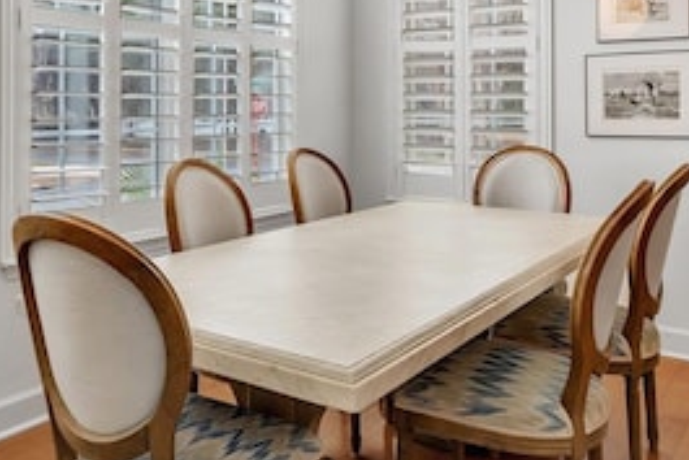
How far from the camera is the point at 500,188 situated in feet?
11.3

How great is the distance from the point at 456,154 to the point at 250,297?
2.68m

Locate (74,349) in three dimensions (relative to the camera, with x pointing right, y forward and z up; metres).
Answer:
(-0.48, 1.34, -0.21)

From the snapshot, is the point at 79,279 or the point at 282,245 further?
the point at 282,245

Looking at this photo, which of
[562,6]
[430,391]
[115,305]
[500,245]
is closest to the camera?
[115,305]

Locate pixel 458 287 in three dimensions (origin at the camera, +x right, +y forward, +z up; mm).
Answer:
(258, 1874, -122)

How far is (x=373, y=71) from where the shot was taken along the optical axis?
448cm

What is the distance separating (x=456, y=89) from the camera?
4.19m

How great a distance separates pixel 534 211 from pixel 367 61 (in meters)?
1.72

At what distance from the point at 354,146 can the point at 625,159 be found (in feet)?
4.93

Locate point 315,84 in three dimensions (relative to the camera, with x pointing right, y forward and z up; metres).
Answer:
(-0.17, 4.25, 0.84)

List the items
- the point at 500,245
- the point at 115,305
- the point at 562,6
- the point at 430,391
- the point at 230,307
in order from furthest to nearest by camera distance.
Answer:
the point at 562,6 → the point at 500,245 → the point at 430,391 → the point at 230,307 → the point at 115,305

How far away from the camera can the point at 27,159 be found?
2648 millimetres

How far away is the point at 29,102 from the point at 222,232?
855 millimetres

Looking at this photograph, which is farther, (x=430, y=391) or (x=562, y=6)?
(x=562, y=6)

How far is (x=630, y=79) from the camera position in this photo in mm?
3747

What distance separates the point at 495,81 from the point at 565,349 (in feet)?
6.47

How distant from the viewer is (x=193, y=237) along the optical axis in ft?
8.21

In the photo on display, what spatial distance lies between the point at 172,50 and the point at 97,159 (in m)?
0.64

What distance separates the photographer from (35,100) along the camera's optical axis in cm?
265

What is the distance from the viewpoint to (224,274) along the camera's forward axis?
6.52 feet

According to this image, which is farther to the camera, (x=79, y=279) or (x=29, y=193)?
(x=29, y=193)

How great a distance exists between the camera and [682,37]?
3604 millimetres
